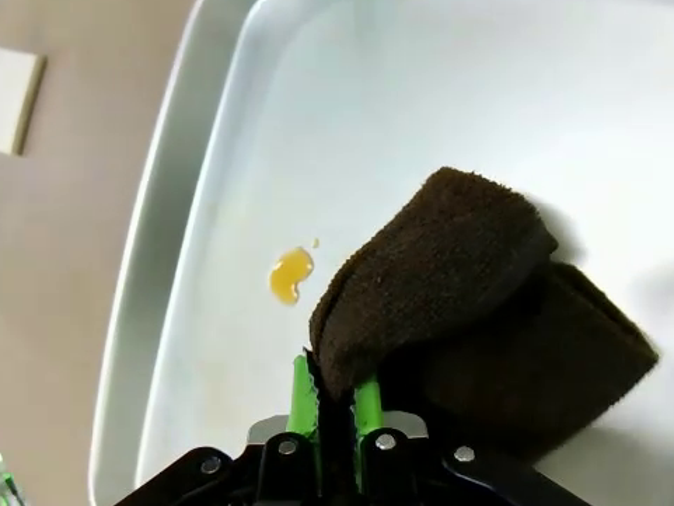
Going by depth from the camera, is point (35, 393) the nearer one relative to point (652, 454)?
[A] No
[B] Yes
[A] No
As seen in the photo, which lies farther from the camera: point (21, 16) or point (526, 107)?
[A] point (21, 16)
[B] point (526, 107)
[A] point (21, 16)
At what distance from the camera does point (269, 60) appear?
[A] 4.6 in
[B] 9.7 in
[B] 9.7 in
